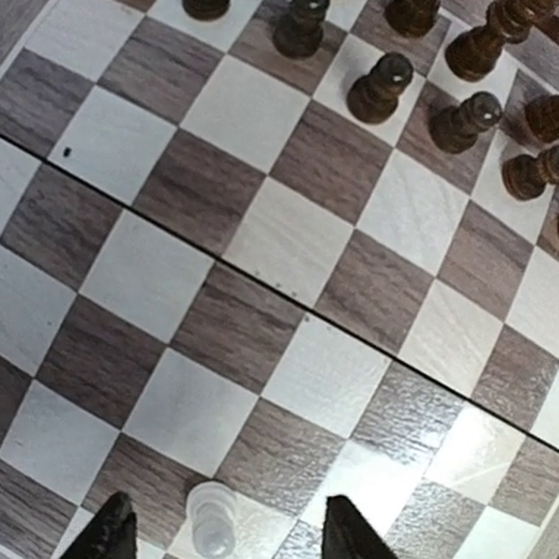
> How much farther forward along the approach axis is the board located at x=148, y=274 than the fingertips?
It's 6 centimetres.
